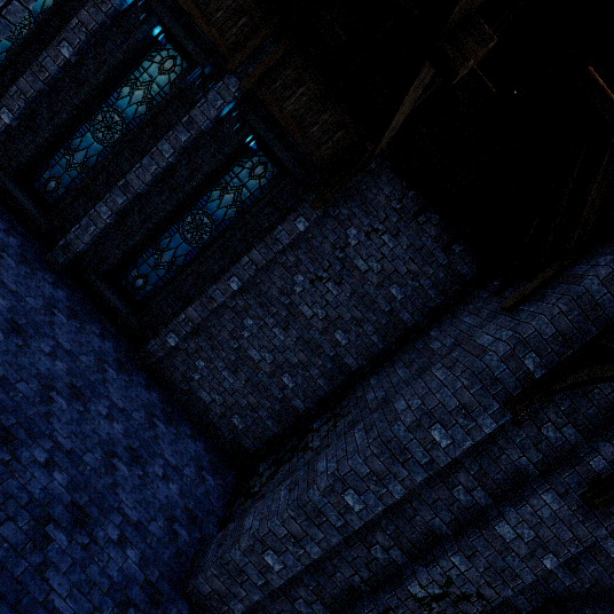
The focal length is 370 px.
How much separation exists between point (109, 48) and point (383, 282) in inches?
305

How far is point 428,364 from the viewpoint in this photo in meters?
6.47

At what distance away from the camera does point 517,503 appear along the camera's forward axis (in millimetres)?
5161

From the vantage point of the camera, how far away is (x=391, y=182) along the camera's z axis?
7.64 m

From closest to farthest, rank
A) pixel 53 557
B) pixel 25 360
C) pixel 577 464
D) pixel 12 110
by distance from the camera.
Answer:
pixel 53 557
pixel 577 464
pixel 25 360
pixel 12 110

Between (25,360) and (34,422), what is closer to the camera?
(34,422)

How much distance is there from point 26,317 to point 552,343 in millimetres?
8377

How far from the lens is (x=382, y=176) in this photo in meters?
7.63

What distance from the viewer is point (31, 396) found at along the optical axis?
5.54 meters

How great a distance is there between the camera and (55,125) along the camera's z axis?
25.5 feet

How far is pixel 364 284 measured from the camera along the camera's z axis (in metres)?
7.97

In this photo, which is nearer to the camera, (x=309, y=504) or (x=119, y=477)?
(x=309, y=504)

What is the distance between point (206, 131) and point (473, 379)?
705cm

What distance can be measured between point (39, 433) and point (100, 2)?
8332mm

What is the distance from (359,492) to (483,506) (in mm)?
1856

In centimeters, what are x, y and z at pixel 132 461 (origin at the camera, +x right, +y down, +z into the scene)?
(-304, 266, 632)

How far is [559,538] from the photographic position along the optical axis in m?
5.12

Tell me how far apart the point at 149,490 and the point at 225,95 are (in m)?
7.65

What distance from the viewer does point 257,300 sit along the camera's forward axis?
809 cm

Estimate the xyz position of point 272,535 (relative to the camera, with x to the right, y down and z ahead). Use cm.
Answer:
(-51, 322, 526)

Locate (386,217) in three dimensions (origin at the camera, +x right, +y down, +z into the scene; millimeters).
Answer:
(1663, -1908, 7746)

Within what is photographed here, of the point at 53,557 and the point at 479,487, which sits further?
the point at 479,487

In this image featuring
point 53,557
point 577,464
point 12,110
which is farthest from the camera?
point 12,110
